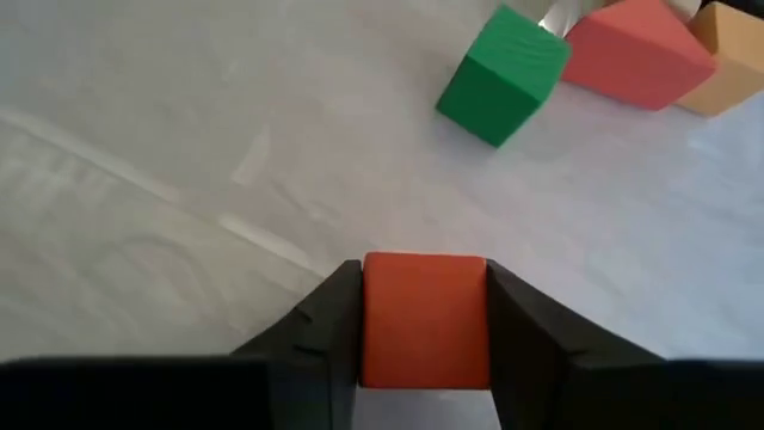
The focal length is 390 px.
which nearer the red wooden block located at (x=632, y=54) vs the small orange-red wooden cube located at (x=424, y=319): the small orange-red wooden cube
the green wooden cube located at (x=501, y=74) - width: 3 cm
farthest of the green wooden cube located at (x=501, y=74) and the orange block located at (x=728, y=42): the orange block
